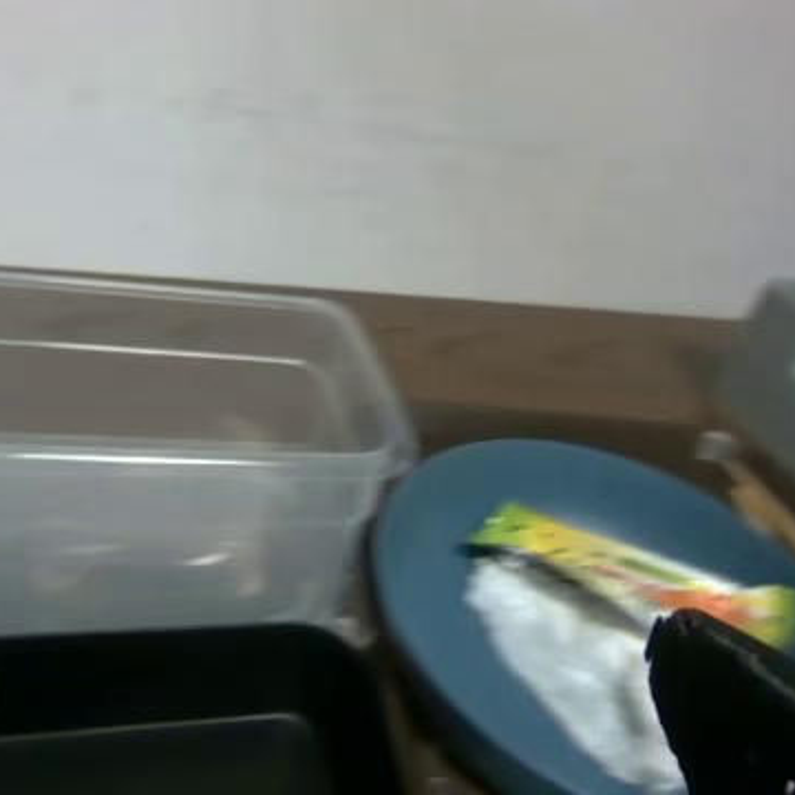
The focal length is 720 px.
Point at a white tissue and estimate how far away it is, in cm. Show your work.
Pixel: (575, 652)
Endpoints: (544, 708), (635, 628)
Apparent size = sqrt((635 - 544)^2 + (708 - 628)^2) = 121 px
Actual size: about 5.1 cm
Depth = focal length * actual size / apparent size = 720 * 5.1 / 121 = 30.3 cm
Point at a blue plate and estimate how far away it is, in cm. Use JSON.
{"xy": [603, 493], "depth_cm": 37.6}
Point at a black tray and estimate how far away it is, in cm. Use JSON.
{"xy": [202, 709], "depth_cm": 26.2}
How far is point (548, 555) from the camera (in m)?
0.328
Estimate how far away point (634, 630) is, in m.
0.295
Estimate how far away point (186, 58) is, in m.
0.517
